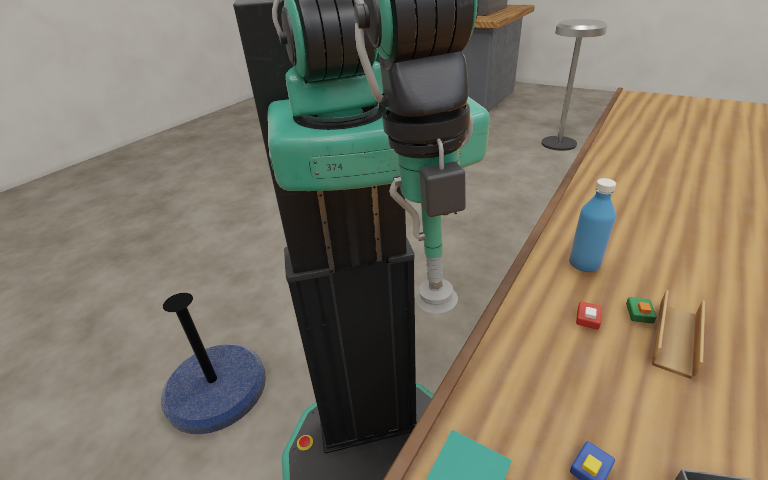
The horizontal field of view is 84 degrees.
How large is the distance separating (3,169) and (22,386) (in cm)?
242.9

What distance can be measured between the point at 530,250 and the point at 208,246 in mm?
2148

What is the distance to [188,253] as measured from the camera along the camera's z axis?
2.552 m

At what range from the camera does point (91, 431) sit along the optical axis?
63.77 inches

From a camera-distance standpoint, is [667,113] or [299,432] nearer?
[299,432]

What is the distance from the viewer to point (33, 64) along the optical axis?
10.955ft

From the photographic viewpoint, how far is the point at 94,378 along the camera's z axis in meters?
1.825

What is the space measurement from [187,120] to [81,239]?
223.1 cm

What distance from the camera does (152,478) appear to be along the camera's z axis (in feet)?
4.795

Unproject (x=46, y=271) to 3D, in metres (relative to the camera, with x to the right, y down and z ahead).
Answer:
(-1.958, 0.183, 2.477)

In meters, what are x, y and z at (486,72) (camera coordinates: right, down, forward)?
(0.959, -1.567, 3.995)

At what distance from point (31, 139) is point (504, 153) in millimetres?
3838

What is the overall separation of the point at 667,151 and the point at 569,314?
90.5 cm

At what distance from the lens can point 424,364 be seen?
1794mm

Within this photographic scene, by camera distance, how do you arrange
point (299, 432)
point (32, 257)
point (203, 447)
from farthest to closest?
point (32, 257) > point (203, 447) > point (299, 432)

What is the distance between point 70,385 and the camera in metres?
1.801

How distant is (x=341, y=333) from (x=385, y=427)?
432 mm

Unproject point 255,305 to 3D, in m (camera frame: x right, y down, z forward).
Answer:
(-0.646, 0.329, 2.147)

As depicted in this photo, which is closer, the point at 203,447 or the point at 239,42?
the point at 203,447

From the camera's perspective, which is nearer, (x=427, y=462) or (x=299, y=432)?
(x=427, y=462)

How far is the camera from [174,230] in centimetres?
277.4

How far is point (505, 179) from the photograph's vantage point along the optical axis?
3.112 metres

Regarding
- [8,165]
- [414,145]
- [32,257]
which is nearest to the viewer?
[414,145]
